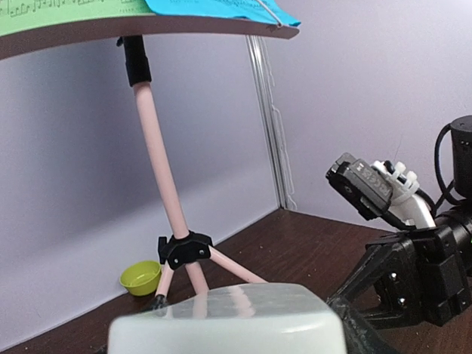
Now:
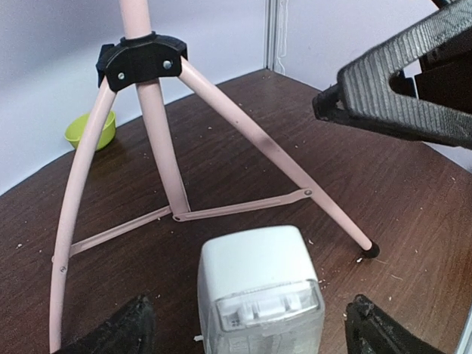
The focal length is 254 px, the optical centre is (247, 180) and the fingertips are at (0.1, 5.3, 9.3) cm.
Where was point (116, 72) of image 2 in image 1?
[173, 258]
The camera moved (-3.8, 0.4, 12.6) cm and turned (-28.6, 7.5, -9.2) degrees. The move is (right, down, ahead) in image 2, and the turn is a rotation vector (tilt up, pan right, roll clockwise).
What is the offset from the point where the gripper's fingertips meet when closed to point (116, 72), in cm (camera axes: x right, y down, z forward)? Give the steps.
Same point in image 1: (173, 258)
Lens distortion: too large to triangulate
Depth ≈ 13.7 cm
Right of the camera ≈ -8.3 cm
Down from the camera ≈ -6.9 cm
Offset = (right, down, depth) - fingertips = (-8.3, -6.9, 13.7) - (0.1, 5.3, 9.3) = (-8.4, -12.2, 4.4) cm
Is that point where the fingertips would close? no
